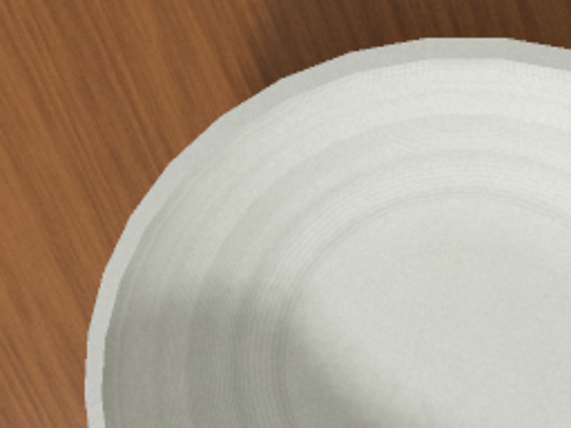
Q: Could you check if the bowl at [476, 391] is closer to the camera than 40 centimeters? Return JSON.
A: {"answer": true}
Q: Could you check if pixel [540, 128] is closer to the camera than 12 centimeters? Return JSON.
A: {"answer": false}
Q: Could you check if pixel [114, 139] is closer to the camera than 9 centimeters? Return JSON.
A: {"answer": false}
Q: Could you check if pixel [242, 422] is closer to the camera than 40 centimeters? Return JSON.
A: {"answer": true}
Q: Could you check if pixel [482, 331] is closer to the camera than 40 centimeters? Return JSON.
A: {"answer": true}
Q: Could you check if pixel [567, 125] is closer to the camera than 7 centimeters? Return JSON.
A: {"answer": false}
